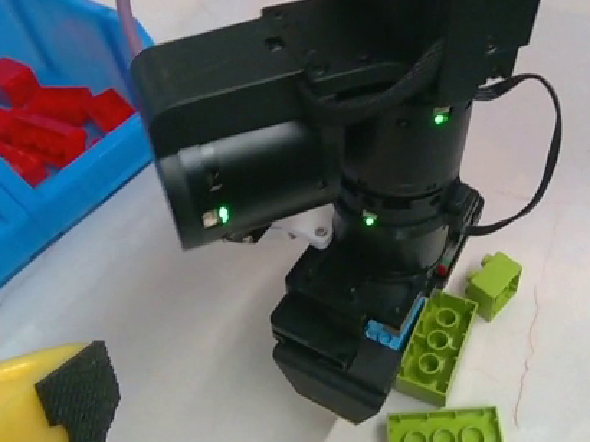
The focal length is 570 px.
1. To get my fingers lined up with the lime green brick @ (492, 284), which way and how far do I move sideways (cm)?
6.8 centimeters right
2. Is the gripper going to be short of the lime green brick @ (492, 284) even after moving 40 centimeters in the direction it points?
no
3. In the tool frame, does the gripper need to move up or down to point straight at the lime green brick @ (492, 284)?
down
